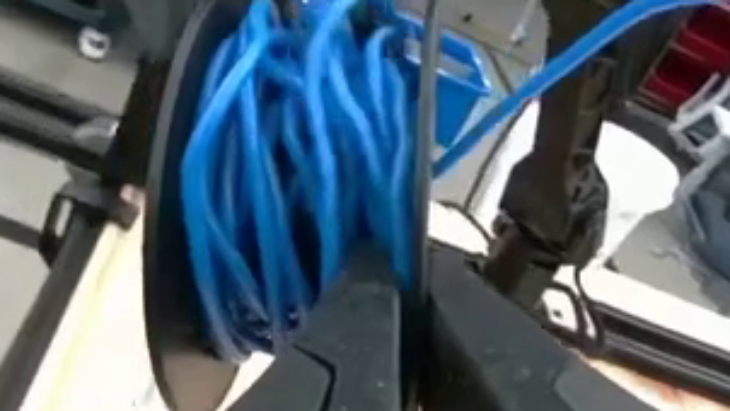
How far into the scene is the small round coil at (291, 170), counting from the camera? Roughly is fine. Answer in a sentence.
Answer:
The camera sees the small round coil at (291, 170) at a depth of 5in.
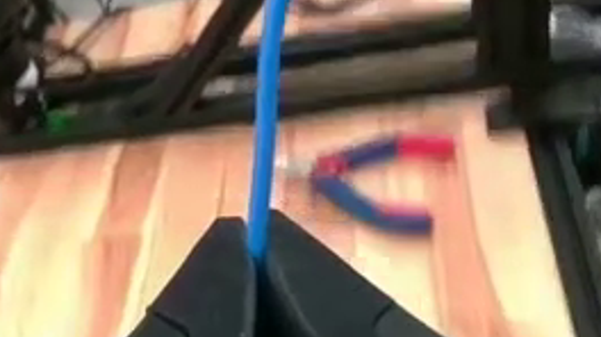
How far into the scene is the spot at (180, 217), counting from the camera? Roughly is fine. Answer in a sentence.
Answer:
The camera sees the spot at (180, 217) at a depth of 18in.
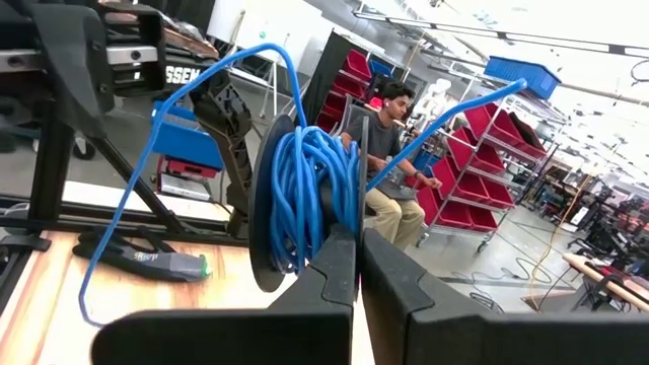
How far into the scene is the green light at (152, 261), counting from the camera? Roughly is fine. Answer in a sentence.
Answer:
The camera sees the green light at (152, 261) at a depth of 23in.
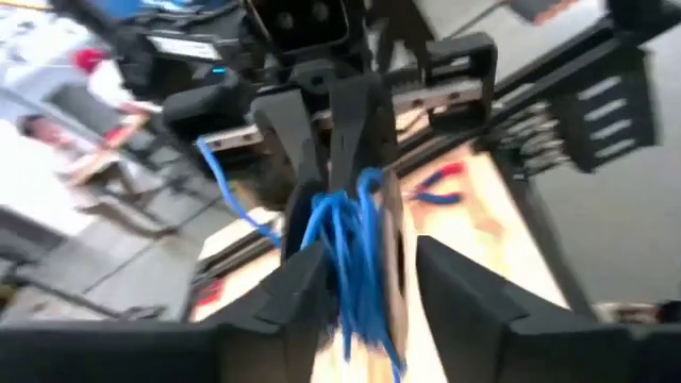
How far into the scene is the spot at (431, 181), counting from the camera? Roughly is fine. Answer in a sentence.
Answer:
The camera sees the spot at (431, 181) at a depth of 22in.
